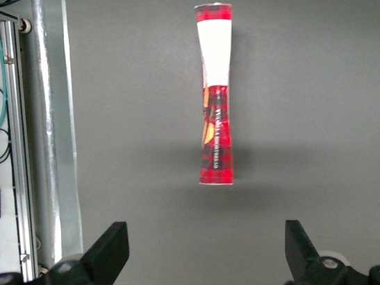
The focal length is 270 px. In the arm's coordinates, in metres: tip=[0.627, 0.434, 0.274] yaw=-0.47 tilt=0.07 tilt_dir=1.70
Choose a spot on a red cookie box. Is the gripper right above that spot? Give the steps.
Red cookie box: at (214, 94)
Going straight down, the gripper lands at: (219, 164)
Error right in the picture ≈ -0.004 m
Error up in the picture ≈ 0.085 m
Picture right, in the arm's axes = (cos(yaw), sin(yaw)) = (cos(-0.47), sin(-0.47)) = (0.892, -0.453)
Picture up, in the arm's axes = (-sin(yaw), cos(yaw)) = (0.453, 0.892)
Move = error right × picture right + error up × picture up = -0.004 × (0.892, -0.453) + 0.085 × (0.453, 0.892) = (0.035, 0.078) m
Goal = tip + move = (0.627, 0.434) + (0.035, 0.078) = (0.662, 0.512) m
Distance to move = √(0.035² + 0.078²) = 0.085 m
Lined up (within 0.02 m)? 0.085 ≥ 0.02, so no
